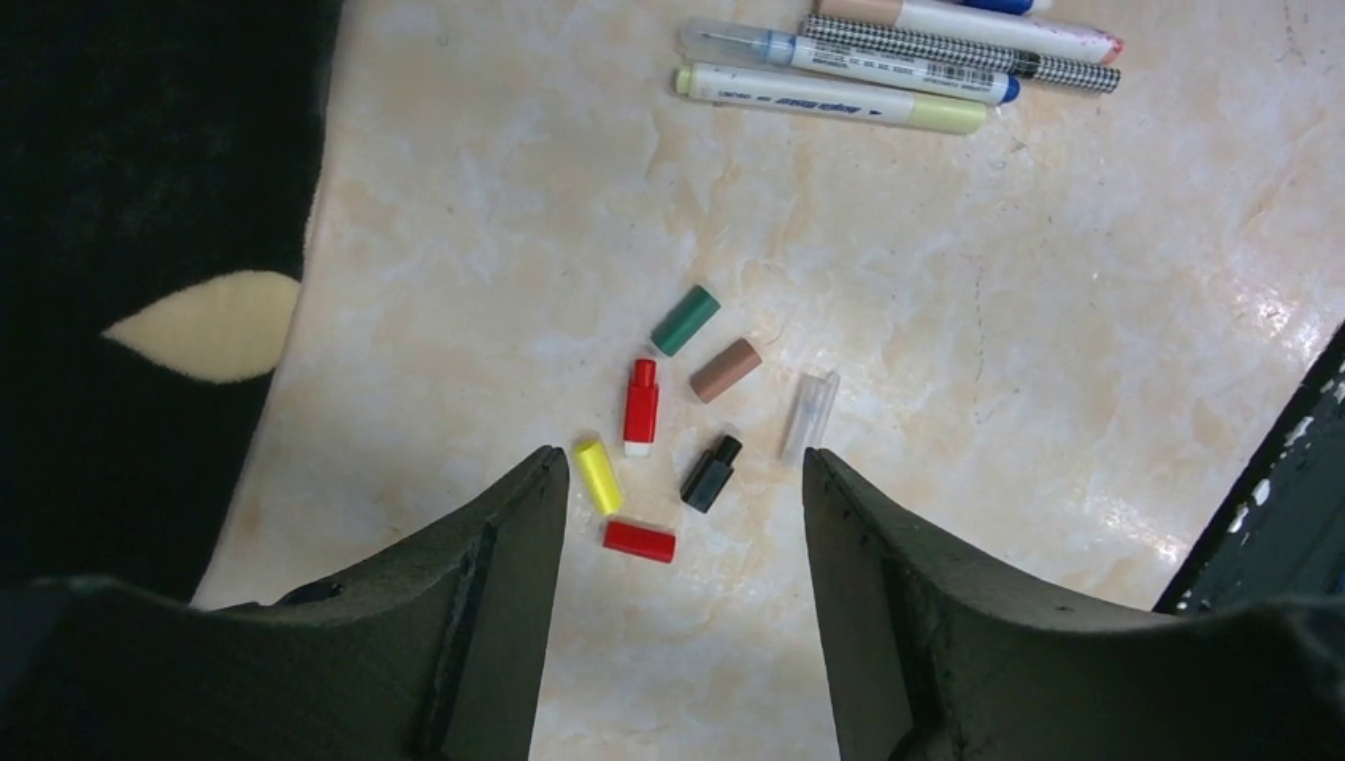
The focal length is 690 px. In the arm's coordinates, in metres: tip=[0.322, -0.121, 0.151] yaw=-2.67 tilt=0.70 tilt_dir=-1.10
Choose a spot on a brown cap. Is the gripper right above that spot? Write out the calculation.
Brown cap: at (735, 363)
Spot straight below the gripper: (684, 370)
Offset right in the picture ≈ 0.020 m
Offset up in the picture ≈ 0.004 m
Picture right, in the arm's axes = (cos(yaw), sin(yaw)) = (cos(-2.67), sin(-2.67)) = (-0.891, -0.454)
Picture up, in the arm's axes = (-sin(yaw), cos(yaw)) = (0.454, -0.891)
Move = offset right · picture right + offset up · picture up = 0.020 · (-0.891, -0.454) + 0.004 · (0.454, -0.891) = (-0.016, -0.013) m
Target = tip + move = (0.322, -0.121) + (-0.016, -0.013) = (0.306, -0.134) m
Distance to move = √((-0.016)² + (-0.013)²) = 0.021 m
Lined up (within 0.02 m)? 0.021 ≥ 0.02, so no
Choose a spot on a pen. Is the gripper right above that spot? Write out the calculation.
Pen: at (716, 40)
Spot straight below the gripper: (684, 370)
Offset right in the picture ≈ 0.011 m
Offset up in the picture ≈ 0.130 m
Picture right, in the arm's axes = (cos(yaw), sin(yaw)) = (cos(-2.67), sin(-2.67)) = (-0.891, -0.454)
Picture up, in the arm's axes = (-sin(yaw), cos(yaw)) = (0.454, -0.891)
Move = offset right · picture right + offset up · picture up = 0.011 · (-0.891, -0.454) + 0.130 · (0.454, -0.891) = (0.049, -0.121) m
Target = tip + move = (0.322, -0.121) + (0.049, -0.121) = (0.371, -0.242) m
Distance to move = √(0.049² + (-0.121)²) = 0.131 m
Lined up (within 0.02 m)? 0.131 ≥ 0.02, so no
